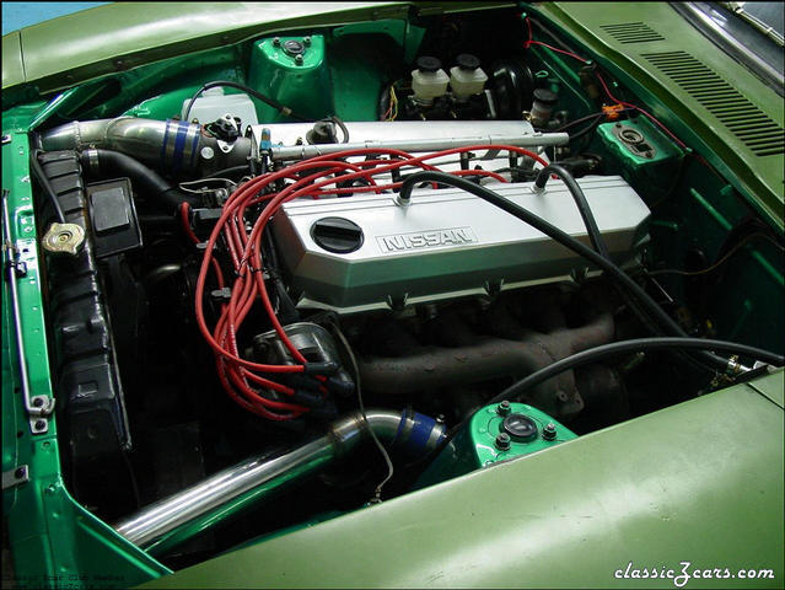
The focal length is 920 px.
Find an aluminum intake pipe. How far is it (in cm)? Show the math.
Pixel: (268, 478)
Edge pixels: (123, 535), (428, 417)
Span in pixels = √((428 - 123)² + (535 - 417)²) = 327 px
Real span ≈ 43.7 cm
Depth = focal length · real span / span in pixels = 920 · 43.7 / 327 = 122.9 cm
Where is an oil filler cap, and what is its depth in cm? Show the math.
Pixel: (337, 235)
Edge pixels: (311, 229), (361, 240)
Span in pixels = √((361 - 311)² + (240 - 229)²) = 51 px
Real span ≈ 7.4 cm
Depth = focal length · real span / span in pixels = 920 · 7.4 / 51 = 133.5 cm
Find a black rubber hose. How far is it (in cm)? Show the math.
Pixel: (560, 240)
Edge pixels: (413, 173), (725, 360)
Span in pixels = √((725 - 413)² + (360 - 173)²) = 364 px
Real span ≈ 53.0 cm
Depth = focal length · real span / span in pixels = 920 · 53.0 / 364 = 134.0 cm
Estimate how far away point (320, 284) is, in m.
1.33
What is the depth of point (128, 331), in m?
1.33
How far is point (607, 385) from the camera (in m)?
1.52
